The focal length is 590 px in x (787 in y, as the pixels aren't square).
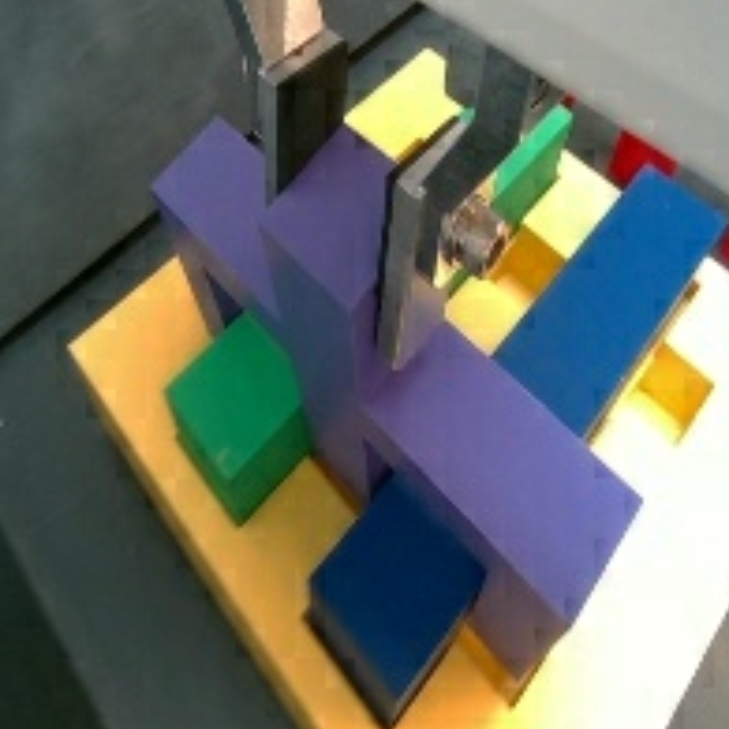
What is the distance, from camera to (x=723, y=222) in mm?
247

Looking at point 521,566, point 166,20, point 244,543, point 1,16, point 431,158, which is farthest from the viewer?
point 166,20

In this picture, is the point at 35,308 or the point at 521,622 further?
the point at 35,308

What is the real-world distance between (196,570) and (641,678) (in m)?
0.174

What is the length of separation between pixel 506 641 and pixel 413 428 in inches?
2.49

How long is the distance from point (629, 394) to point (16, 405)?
0.297 metres

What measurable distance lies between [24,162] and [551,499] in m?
0.294

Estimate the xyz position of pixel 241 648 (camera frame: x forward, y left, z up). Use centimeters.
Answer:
(24.0, 5.2, -9.0)

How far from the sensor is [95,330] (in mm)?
244

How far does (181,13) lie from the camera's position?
0.343 m

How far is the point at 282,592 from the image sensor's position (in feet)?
0.650

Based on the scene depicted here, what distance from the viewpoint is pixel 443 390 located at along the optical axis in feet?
0.515

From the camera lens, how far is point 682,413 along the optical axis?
262 mm

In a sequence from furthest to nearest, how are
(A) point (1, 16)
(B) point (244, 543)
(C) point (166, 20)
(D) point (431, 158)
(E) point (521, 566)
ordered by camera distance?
(C) point (166, 20) > (A) point (1, 16) > (B) point (244, 543) > (E) point (521, 566) > (D) point (431, 158)

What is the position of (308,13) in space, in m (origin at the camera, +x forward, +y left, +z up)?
(0.132, 0.013, 0.059)

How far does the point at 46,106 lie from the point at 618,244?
11.27 inches

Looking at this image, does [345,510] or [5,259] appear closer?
[345,510]

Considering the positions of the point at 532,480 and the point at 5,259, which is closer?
the point at 532,480

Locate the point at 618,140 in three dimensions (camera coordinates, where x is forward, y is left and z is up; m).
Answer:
(0.372, -0.154, 0.102)

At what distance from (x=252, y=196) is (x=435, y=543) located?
0.325 feet

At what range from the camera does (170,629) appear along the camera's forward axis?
241 mm

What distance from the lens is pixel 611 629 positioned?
19.9 centimetres

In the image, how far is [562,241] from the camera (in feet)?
0.912
